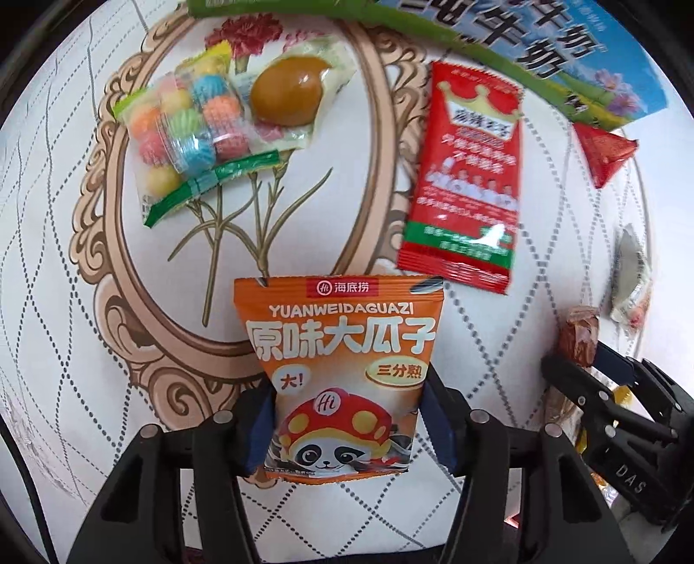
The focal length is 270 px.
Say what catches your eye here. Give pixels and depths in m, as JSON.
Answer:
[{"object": "brown egg", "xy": [289, 93], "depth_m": 0.091}, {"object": "long red snack packet", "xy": [466, 178], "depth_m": 0.111}, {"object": "bench", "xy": [542, 269], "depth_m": 0.124}]

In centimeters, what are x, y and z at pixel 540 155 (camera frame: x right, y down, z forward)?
(12.1, -8.8, 11.8)

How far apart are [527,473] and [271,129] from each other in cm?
16.9

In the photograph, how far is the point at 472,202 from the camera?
0.112 m

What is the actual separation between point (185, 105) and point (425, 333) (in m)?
0.155

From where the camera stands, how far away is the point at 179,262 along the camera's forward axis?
0.106 metres

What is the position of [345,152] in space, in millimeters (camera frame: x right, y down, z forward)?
(-2, -65, 110)

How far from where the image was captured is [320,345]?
8.8 cm

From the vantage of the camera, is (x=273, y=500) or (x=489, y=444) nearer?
(x=489, y=444)

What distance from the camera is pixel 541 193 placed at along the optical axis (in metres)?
0.120

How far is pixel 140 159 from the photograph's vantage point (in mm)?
91

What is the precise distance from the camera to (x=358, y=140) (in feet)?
0.359

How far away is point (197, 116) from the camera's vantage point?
9.2cm

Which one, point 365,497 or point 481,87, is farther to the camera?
point 365,497

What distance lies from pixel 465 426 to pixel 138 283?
15.3 cm

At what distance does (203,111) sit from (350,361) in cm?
13.3

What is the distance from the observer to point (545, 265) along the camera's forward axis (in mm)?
124

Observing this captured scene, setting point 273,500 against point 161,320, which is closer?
point 161,320
